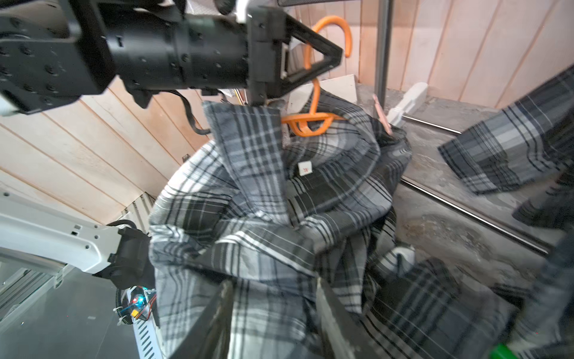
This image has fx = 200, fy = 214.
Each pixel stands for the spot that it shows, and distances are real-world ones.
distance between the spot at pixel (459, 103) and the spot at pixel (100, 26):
69 cm
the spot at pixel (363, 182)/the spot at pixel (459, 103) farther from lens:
the spot at pixel (459, 103)
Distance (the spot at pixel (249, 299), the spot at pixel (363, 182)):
18 cm
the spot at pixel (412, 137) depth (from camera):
48 cm
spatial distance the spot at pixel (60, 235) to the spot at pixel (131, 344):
27 cm
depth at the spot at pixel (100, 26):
14 cm
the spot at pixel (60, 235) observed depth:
28 cm
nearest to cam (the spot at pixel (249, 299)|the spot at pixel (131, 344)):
the spot at pixel (249, 299)
